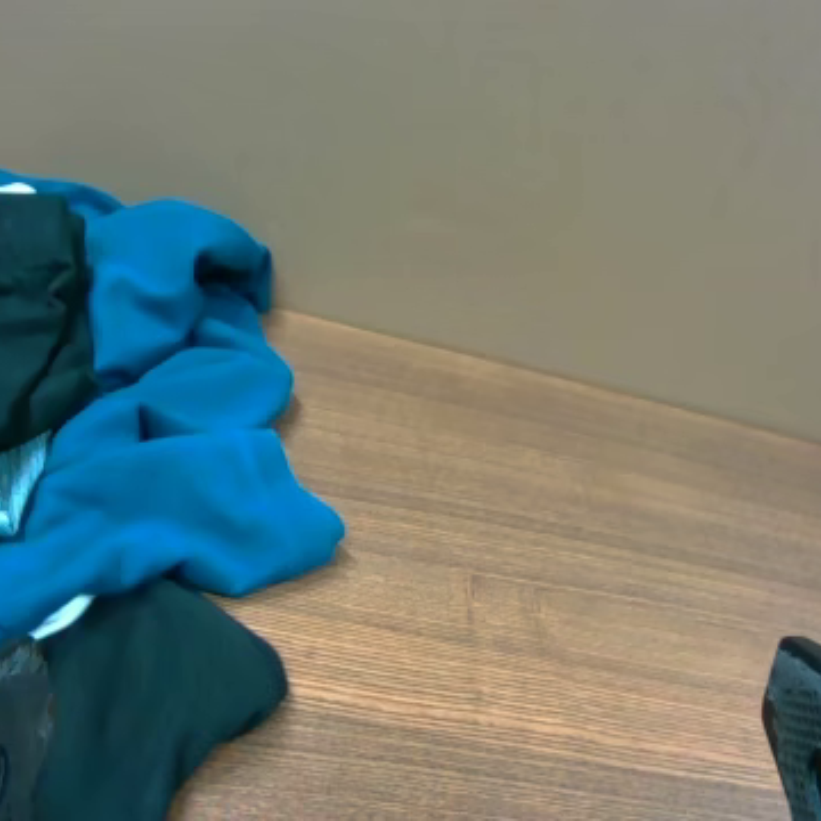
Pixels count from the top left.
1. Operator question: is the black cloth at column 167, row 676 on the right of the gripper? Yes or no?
no
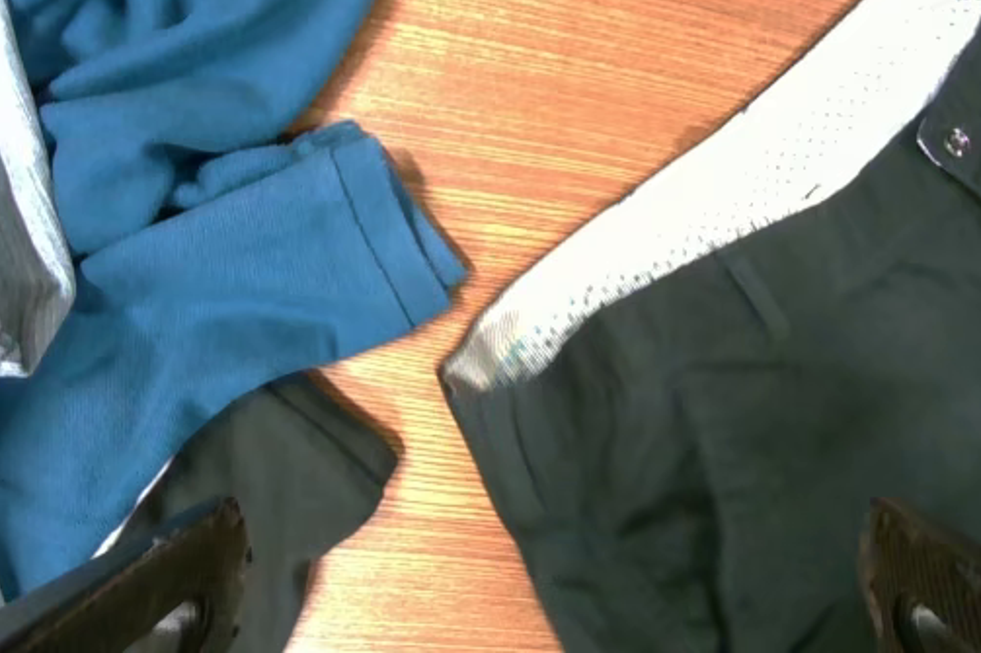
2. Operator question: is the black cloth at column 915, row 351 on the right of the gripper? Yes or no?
yes
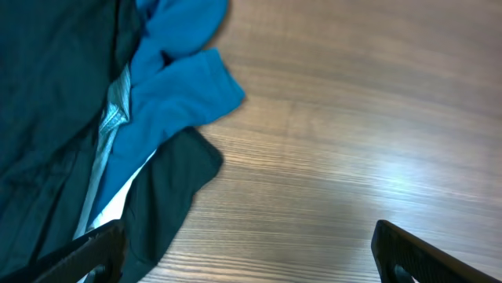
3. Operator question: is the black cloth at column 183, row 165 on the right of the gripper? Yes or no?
no
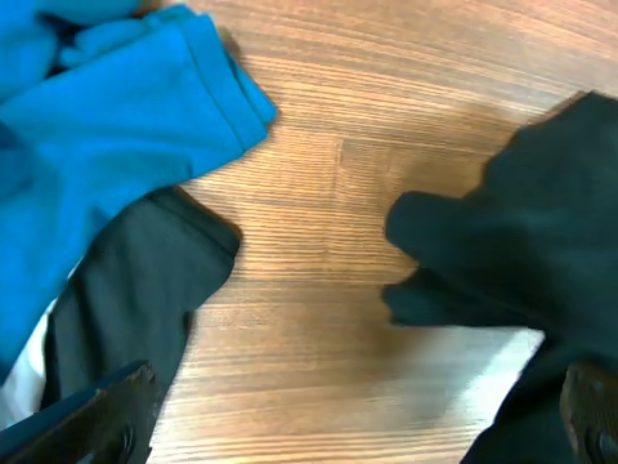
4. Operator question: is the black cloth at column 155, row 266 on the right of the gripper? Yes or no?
no
